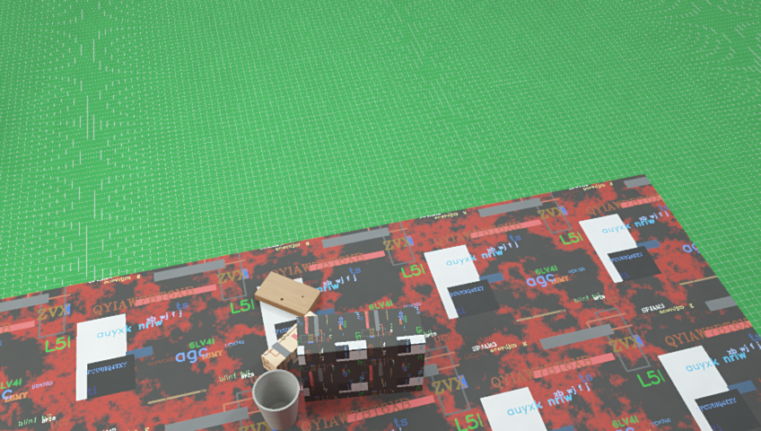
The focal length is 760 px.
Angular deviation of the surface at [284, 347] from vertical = 90 deg
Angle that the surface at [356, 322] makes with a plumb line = 90 deg
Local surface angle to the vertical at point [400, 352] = 0 deg
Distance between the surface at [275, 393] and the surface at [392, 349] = 0.206m
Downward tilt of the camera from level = 47 deg
